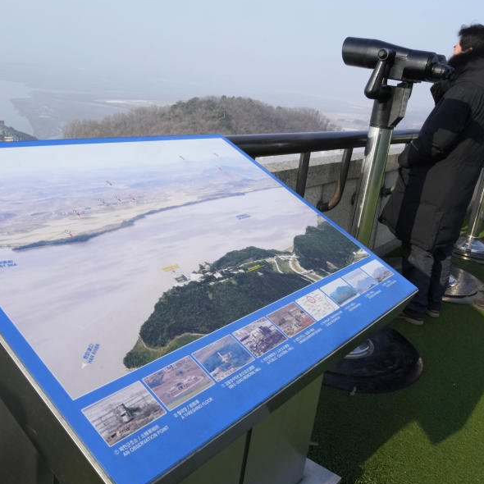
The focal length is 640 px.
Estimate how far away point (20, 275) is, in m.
1.247
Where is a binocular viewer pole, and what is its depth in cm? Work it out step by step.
Position in the image: (385, 114)
Edge pixels: (373, 392), (390, 45)
Size in pixels = √((390 - 373)² + (392 - 45)²) = 347 px
True size ≈ 140.3 cm
Depth = focal length × true size / size in pixels = 640 × 140.3 / 347 = 258.8 cm
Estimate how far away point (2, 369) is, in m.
1.153
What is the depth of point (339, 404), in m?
2.649
